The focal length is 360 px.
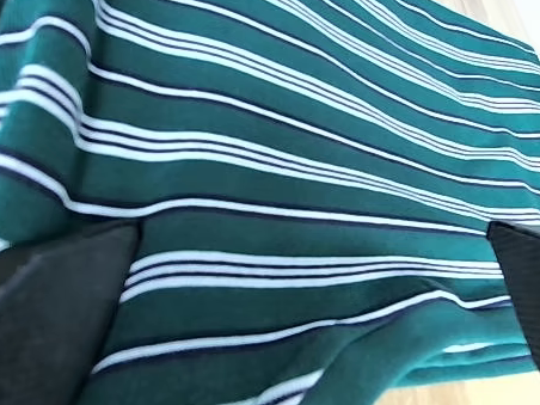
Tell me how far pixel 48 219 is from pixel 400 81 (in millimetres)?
185

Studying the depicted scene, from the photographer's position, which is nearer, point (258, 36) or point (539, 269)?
point (539, 269)

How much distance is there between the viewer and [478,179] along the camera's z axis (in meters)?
0.176

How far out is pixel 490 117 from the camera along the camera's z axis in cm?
20.2

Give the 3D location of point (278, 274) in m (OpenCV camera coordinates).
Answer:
(0.003, 0.025, 0.124)

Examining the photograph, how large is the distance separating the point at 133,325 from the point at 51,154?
53 millimetres

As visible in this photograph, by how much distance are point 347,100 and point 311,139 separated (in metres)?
0.045

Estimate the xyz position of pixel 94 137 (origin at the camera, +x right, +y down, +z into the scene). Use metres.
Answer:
(-0.057, -0.021, 0.119)

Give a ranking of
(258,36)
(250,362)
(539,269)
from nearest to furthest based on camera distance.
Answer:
(539,269) → (250,362) → (258,36)

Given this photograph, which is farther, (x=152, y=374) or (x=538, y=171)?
(x=538, y=171)

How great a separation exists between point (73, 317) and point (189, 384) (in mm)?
47

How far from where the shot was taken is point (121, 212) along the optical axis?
9.9 centimetres

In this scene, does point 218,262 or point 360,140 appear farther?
point 360,140

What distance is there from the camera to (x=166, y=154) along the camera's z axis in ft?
0.420

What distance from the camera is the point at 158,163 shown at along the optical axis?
12.6 cm

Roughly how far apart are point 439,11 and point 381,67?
0.066 meters

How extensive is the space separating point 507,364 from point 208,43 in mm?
176

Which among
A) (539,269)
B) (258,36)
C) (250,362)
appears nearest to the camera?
(539,269)

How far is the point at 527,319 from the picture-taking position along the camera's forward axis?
0.252 feet

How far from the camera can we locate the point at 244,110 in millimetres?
142

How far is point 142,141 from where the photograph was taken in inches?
4.98

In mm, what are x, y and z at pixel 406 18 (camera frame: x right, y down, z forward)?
(83, -112, 219)

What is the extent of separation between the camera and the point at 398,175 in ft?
0.579
